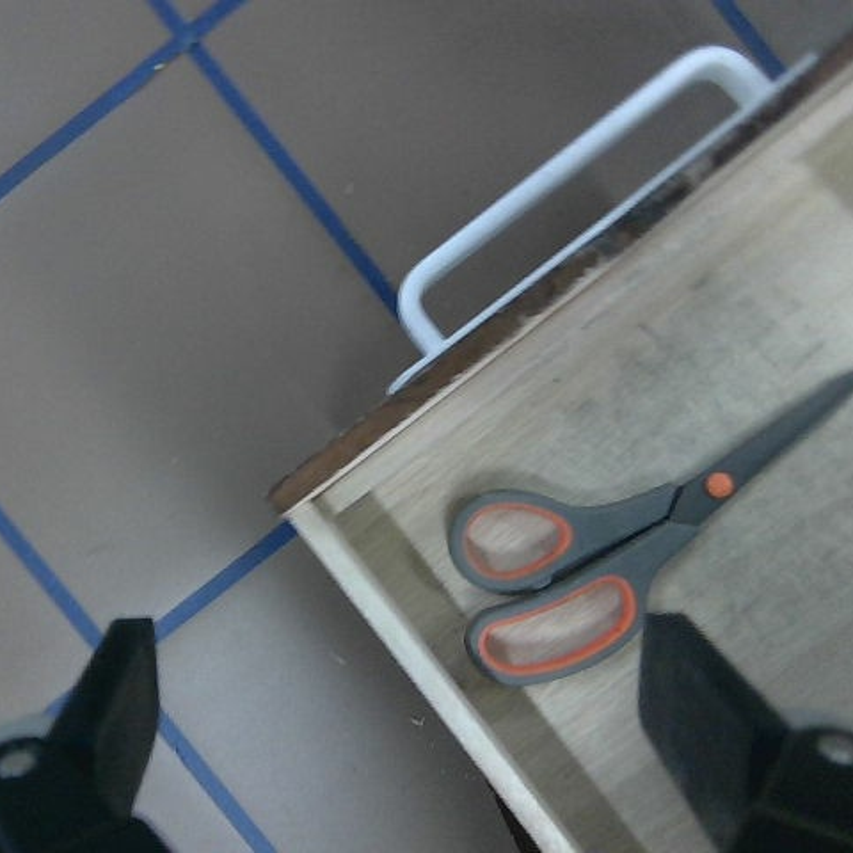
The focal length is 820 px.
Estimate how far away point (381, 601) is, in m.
0.29
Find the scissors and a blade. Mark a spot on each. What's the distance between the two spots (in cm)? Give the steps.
Scissors: pixel (512, 541), depth: about 34.1 cm
Blade: pixel (702, 496), depth: about 33.9 cm
Difference in the image plane: about 8.0 cm
Depth difference = 34.1 - 33.9 = 0.2 cm
Straight-line distance = sqrt(difference in the image plane^2 + depth difference^2) = sqrt(8.0^2 + 0.2^2) = 8.0 cm
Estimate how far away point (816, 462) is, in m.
0.34
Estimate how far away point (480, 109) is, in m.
0.46
